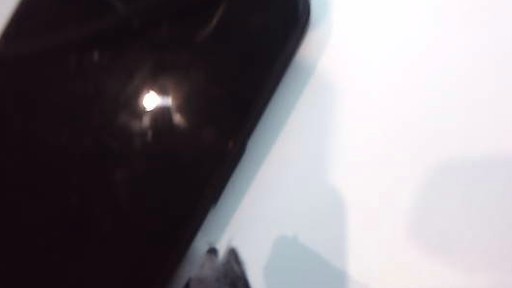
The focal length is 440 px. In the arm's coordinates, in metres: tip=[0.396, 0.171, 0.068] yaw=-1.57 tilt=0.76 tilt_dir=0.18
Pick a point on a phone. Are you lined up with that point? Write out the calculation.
Phone: pixel (91, 156)
Going straight down, the gripper lands at: (248, 233)
Error right in the picture ≈ -0.045 m
Error up in the picture ≈ 0.021 m
Picture right, in the arm's axes = (cos(yaw), sin(yaw)) = (cos(-1.57), sin(-1.57)) = (0.001, -1.000)
Picture up, in the arm's axes = (-sin(yaw), cos(yaw)) = (1.000, 0.001)
Move = error right × picture right + error up × picture up = -0.045 × (0.001, -1.000) + 0.021 × (1.000, 0.001) = (0.021, 0.045) m
Goal = tip + move = (0.396, 0.171) + (0.021, 0.045) = (0.417, 0.216) m
Distance to move = √(0.021² + 0.045²) = 0.050 m
Lined up (within 0.02 m)? 0.050 ≥ 0.02, so no
